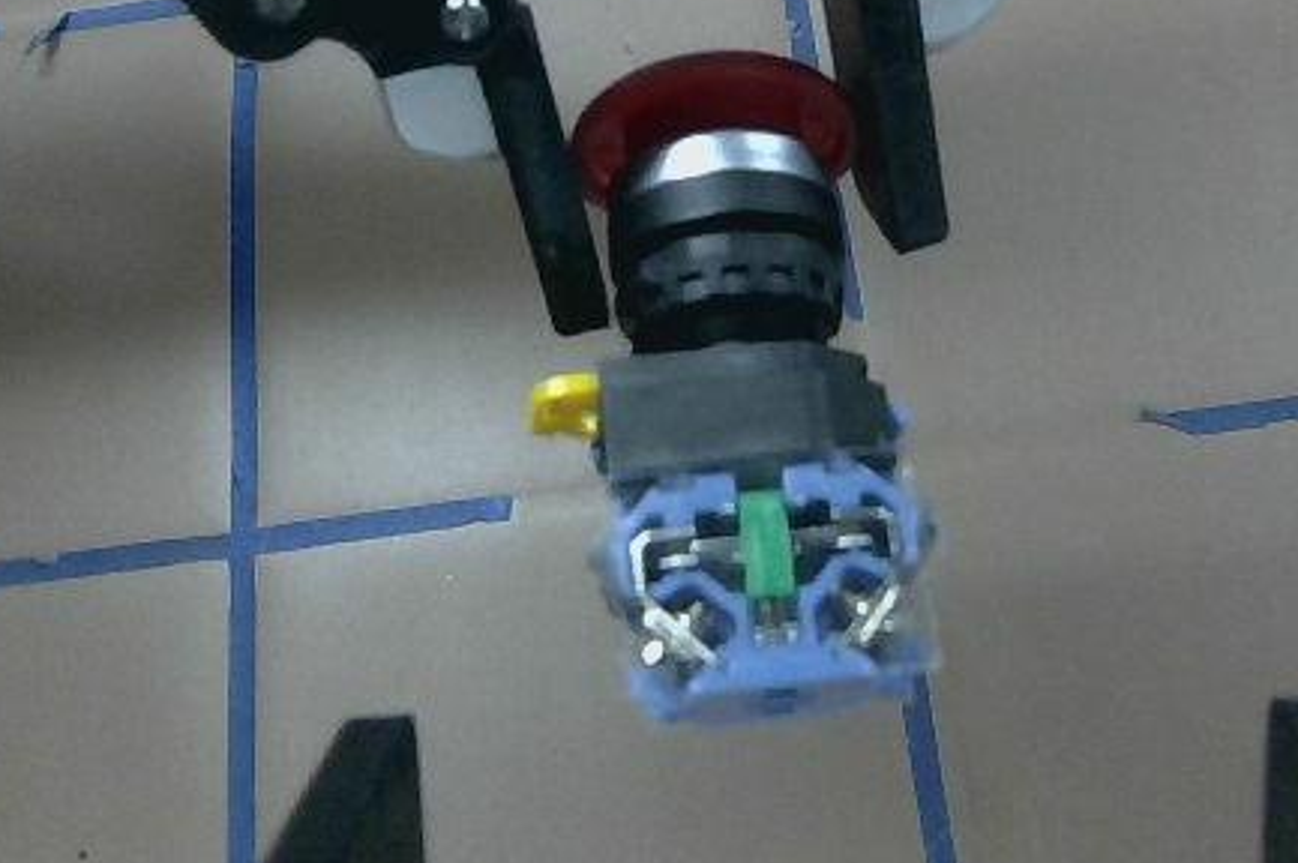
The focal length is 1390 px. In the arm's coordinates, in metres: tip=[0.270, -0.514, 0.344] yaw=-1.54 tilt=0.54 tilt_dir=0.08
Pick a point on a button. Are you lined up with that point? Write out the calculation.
Button: at (741, 432)
Where the gripper would land: (835, 743)
Gap right in the image: about -0.009 m
Gap up in the image: about 0.027 m
Image right, in the arm's axes = (cos(yaw), sin(yaw)) = (cos(-1.54), sin(-1.54)) = (0.031, -1.000)
Image up, in the arm's axes = (-sin(yaw), cos(yaw)) = (1.000, 0.031)
Move = gap right * image right + gap up * image up = -0.009 * (0.031, -1.000) + 0.027 * (1.000, 0.031) = (0.027, 0.010) m
Target = tip + move = (0.270, -0.514) + (0.027, 0.010) = (0.297, -0.504) m
Distance to move = sqrt(0.027^2 + 0.010^2) = 0.029 m
Lined up (within 0.02 m)? 0.029 >= 0.02, so no
